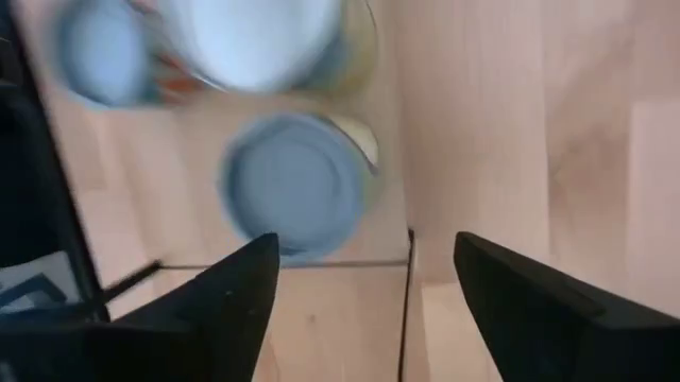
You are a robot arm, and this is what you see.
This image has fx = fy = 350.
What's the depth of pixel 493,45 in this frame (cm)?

23 cm.

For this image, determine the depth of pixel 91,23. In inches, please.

7 in.

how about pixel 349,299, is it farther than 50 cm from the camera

No.

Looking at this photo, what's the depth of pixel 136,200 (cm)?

32 cm.

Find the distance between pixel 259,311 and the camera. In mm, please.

84 mm.

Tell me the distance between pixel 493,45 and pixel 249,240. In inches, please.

8 in.

